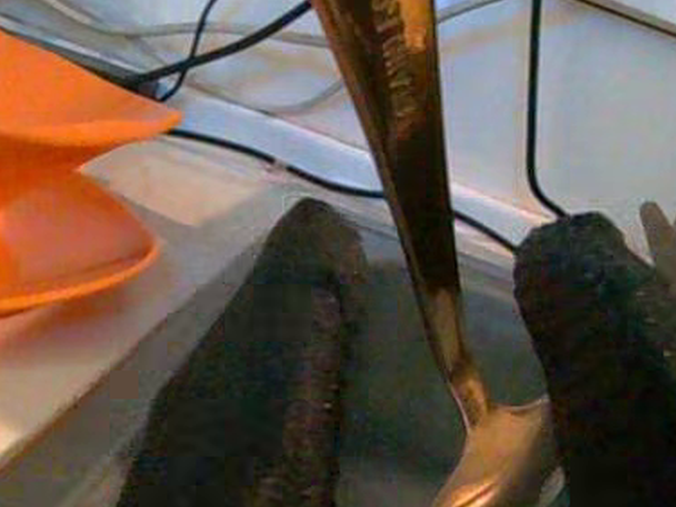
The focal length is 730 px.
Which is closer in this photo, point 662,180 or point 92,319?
point 92,319

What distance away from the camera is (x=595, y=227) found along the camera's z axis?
0.095 meters

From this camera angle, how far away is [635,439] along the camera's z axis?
0.069m

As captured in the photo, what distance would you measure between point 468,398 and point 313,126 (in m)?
0.466

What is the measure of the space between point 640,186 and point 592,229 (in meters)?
0.492

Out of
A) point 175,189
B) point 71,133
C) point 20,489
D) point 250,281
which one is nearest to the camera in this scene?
point 250,281

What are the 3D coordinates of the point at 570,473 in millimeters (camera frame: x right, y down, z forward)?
(26, 24, 81)

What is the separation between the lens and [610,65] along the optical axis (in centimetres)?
52.0

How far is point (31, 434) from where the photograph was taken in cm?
19.7

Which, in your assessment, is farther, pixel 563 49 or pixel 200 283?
pixel 563 49

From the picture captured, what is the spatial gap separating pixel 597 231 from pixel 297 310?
43 millimetres

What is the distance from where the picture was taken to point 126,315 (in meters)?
0.276

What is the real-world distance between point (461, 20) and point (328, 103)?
0.123m

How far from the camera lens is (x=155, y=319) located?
0.280 meters

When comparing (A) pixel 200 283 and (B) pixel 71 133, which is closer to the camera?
(B) pixel 71 133

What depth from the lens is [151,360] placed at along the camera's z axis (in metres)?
0.246

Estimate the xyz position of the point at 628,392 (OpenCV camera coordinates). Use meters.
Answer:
(0.029, 0.014, 0.071)

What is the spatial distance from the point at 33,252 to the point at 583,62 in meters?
0.409

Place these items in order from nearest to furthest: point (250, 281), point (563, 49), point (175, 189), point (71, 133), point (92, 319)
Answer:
1. point (250, 281)
2. point (71, 133)
3. point (92, 319)
4. point (175, 189)
5. point (563, 49)

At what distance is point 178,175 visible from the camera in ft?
1.547

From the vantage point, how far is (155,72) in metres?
0.516

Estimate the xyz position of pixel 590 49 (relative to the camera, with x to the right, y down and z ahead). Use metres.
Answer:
(0.190, -0.153, 0.519)

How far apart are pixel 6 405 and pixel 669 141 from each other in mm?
486
